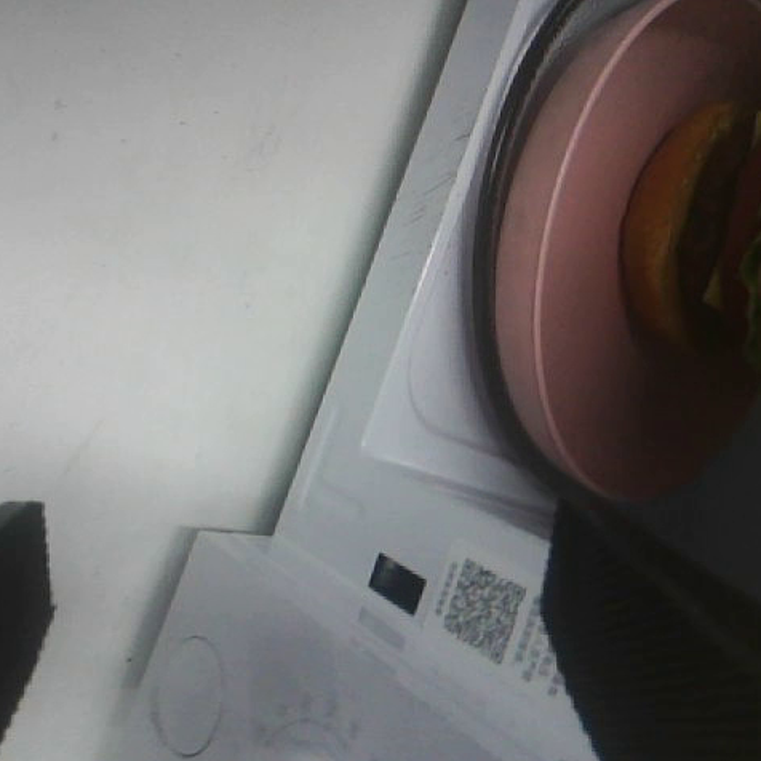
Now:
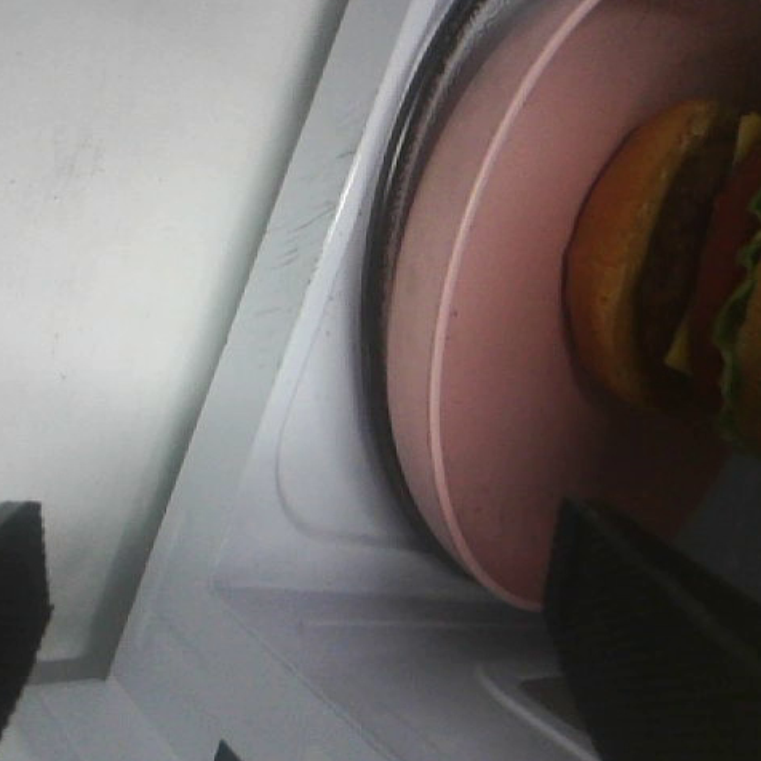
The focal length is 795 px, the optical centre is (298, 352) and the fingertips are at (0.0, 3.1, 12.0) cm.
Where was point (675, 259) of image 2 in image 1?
[709, 219]
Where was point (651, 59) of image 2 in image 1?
[687, 72]
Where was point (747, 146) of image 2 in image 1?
out of view
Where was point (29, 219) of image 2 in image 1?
[234, 186]
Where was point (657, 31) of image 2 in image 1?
[691, 49]
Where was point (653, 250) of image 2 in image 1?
[691, 214]
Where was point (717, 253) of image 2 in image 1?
[741, 211]
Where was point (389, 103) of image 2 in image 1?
[493, 100]
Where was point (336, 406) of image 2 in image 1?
[451, 333]
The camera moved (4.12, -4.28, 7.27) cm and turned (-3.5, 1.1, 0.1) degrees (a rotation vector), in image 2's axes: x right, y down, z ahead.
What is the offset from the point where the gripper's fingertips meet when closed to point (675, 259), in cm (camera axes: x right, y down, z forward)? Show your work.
Same point in image 1: (709, 219)
Lens distortion: small
Without the rotation = (709, 219) rotated by (3.5, -1.1, -0.1) degrees = (694, 169)
Parallax in y = 169 - 259 = -90 px
Pixels from centre = 169 - 352 = -183 px
Depth = (focal length * move down - pixels from centre * move ahead) / parallax = (795 * (-4.28) - (-183) * 7.27) / (-90) = (-3402.6 - (-1330.41)) / (-90) = -2072.19 / (-90) = 23.0 cm
Right of the camera = (x - centre x) * depth / focal length = (675 - 298) * 23.0 / 795 = 10.9 cm
Down from the camera = (y - centre y) * depth / focal length = (259 - 352) * 23.0 / 795 = -2.7 cm
Offset = (right, down, depth) - fingertips = (10.9, -2.7, 23.0) - (0.0, 3.1, 12.0) = (10.9, -5.8, 11.0) cm
Would closing now pinch that exact spot? no
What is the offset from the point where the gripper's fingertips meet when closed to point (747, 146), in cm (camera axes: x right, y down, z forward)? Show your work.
Same point in image 1: out of view, so can't triangulate
Depth: about 23.4 cm
Right of the camera: about 13.0 cm
Down from the camera: about -6.0 cm
Offset = (right, down, depth) - fingertips = (13.0, -6.0, 23.4) - (0.0, 3.1, 12.0) = (13.0, -9.1, 11.4) cm
Would closing now pinch that exact spot? no
